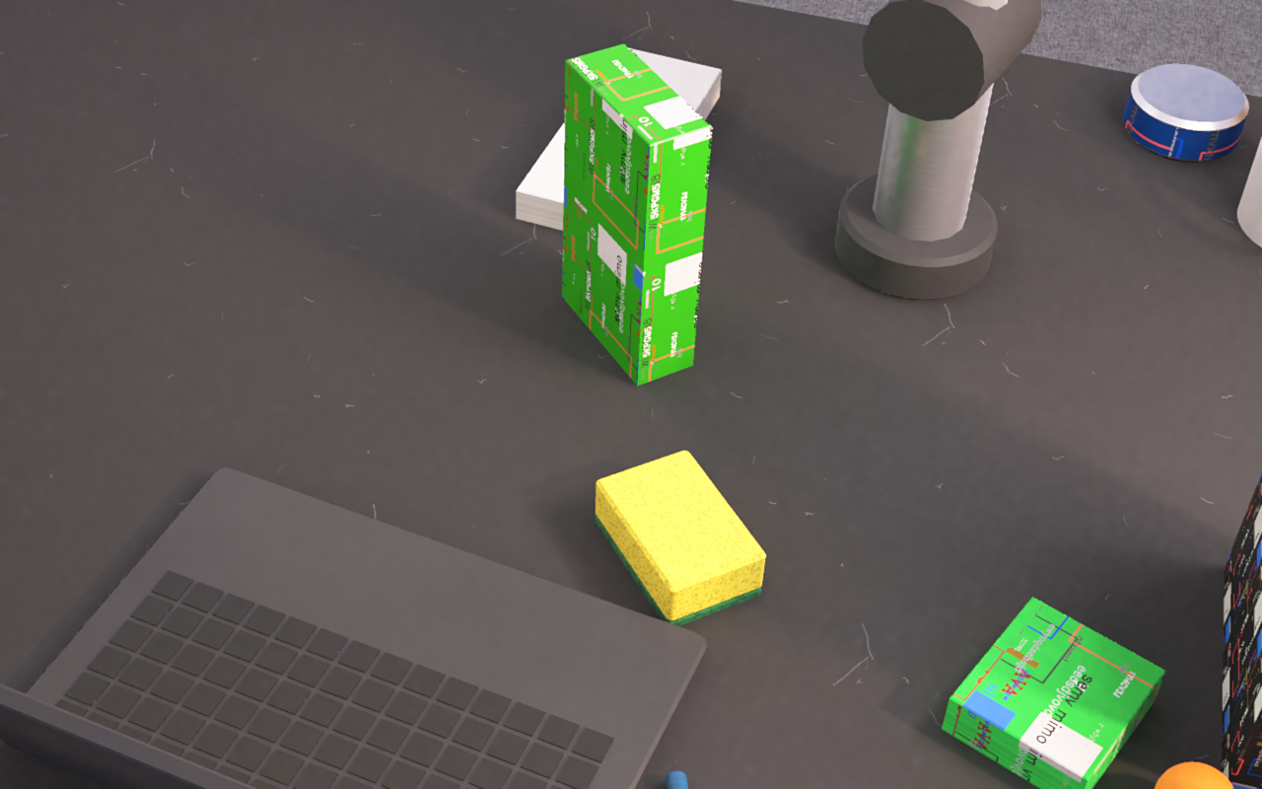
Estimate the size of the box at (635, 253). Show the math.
Real span ≈ 19.8 cm
Edge pixels: (634, 382), (638, 57)
Span in the image = √((638 - 634)² + (382 - 57)²) = 325 px
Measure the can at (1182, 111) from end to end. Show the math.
Real span ≈ 8.3 cm
Edge pixels: (1128, 97), (1242, 128)
Span in the image = √((1242 - 1128)² + (128 - 97)²) = 118 px
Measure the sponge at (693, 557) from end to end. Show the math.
Real span ≈ 9.6 cm
Edge pixels: (633, 468), (727, 607)
Span in the image = √((727 - 633)² + (607 - 468)²) = 168 px
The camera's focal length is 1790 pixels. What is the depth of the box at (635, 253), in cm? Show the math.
Distance = focal length · real span / span in the image = 1790 · 19.8 / 325 = 109.1 cm
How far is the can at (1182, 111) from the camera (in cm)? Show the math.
Distance = focal length · real span / span in the image = 1790 · 8.3 / 118 = 125.9 cm
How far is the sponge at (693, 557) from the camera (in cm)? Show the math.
Distance = focal length · real span / span in the image = 1790 · 9.6 / 168 = 102.3 cm
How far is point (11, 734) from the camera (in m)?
0.82
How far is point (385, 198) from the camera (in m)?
1.24
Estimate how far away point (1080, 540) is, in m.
1.02
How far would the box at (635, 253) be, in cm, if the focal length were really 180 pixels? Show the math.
Distance = focal length · real span / span in the image = 180 · 19.8 / 325 = 11.0 cm
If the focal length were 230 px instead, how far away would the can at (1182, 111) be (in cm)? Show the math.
Distance = focal length · real span / span in the image = 230 · 8.3 / 118 = 16.2 cm
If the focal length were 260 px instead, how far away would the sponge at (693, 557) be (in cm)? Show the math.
Distance = focal length · real span / span in the image = 260 · 9.6 / 168 = 14.9 cm
